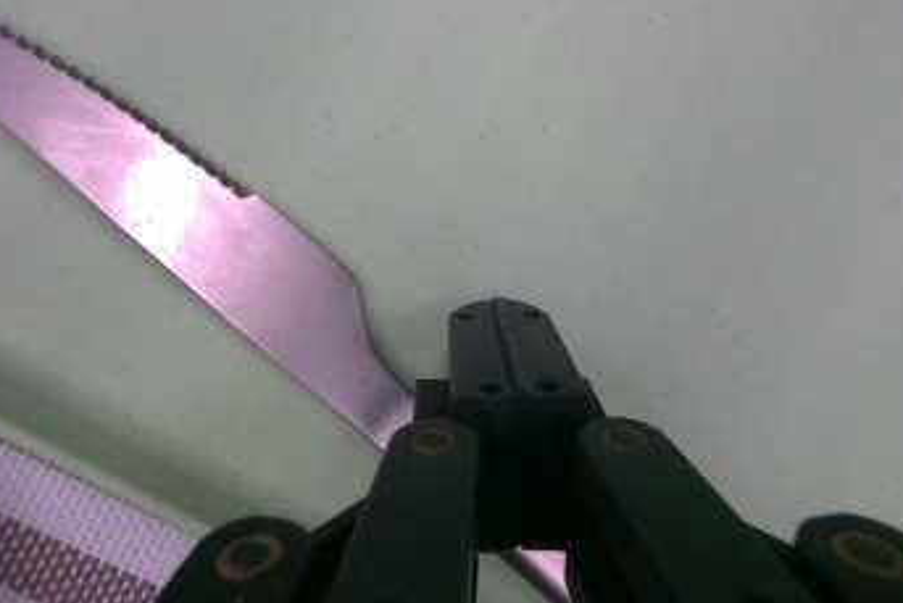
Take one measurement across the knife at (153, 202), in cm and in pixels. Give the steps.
Actual size ≈ 2.0 cm
Edge pixels: (126, 234), (195, 154)
Size in pixels = √((195 − 126)² + (234 − 154)²) = 106 px
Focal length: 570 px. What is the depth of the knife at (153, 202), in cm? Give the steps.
Depth = focal length × actual size / size in pixels = 570 × 2.0 / 106 = 10.8 cm
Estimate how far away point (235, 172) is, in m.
0.110
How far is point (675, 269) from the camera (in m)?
0.121
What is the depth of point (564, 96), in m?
0.119
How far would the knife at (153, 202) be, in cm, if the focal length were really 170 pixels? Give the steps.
Depth = focal length × actual size / size in pixels = 170 × 2.0 / 106 = 3.2 cm
